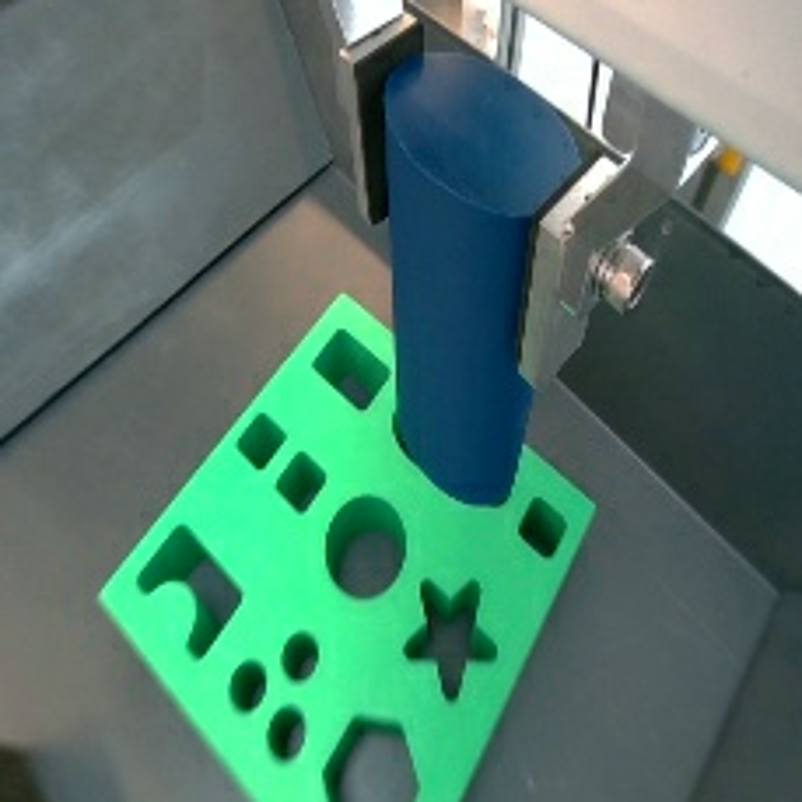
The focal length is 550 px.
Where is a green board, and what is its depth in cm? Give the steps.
Location: (309, 600)
Edge pixels: (201, 469), (498, 714)
Size in the image = sqrt((498 - 201)^2 + (714 - 469)^2) = 385 px
Physical size: about 22.8 cm
Distance from the camera = focal length * physical size / size in the image = 550 * 22.8 / 385 = 32.6 cm
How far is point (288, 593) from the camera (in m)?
0.341
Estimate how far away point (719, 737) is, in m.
0.359
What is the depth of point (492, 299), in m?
0.137
